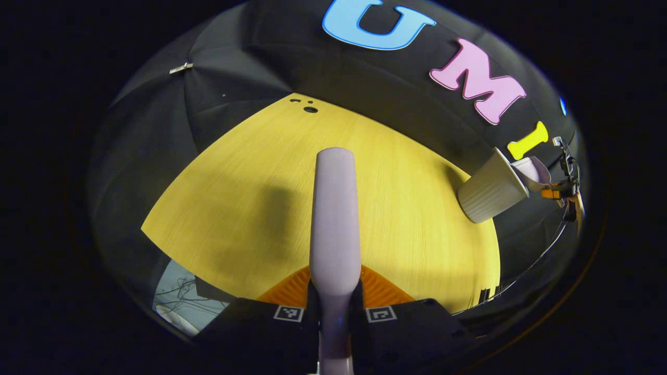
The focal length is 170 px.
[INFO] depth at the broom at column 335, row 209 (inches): 4.6
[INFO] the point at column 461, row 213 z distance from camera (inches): 17.5
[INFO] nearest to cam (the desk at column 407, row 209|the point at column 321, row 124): desk at column 407, row 209
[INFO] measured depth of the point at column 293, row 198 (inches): 11.9
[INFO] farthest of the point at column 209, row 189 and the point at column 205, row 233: point at column 209, row 189
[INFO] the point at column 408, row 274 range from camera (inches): 10.6
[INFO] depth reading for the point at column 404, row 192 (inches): 16.3
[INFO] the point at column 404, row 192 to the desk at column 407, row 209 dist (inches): 2.3
